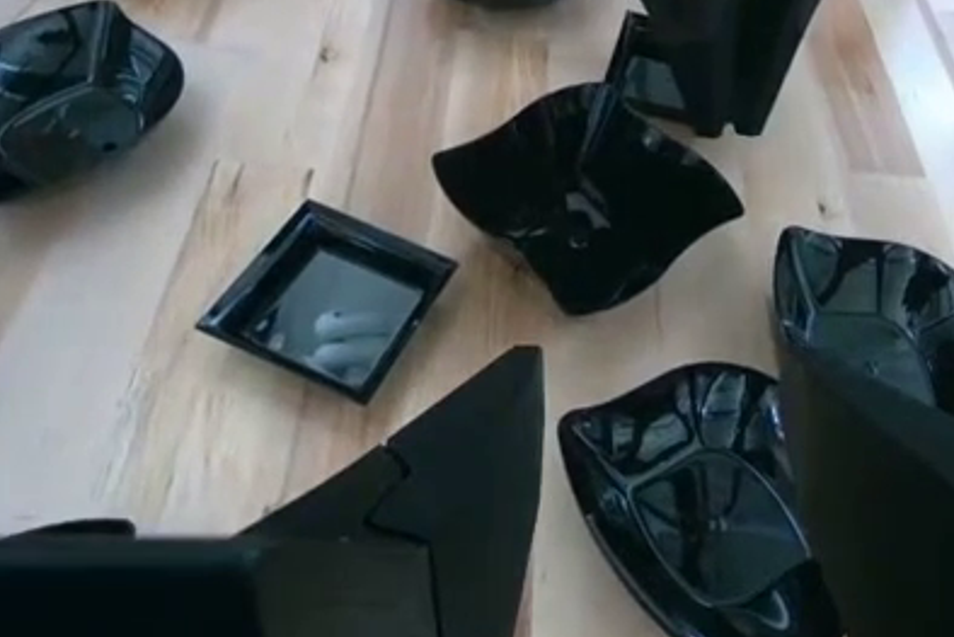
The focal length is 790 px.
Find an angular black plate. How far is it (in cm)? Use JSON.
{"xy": [325, 306], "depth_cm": 27.0}
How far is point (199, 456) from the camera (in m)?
0.239
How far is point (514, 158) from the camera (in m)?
0.292
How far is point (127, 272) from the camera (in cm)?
27.3
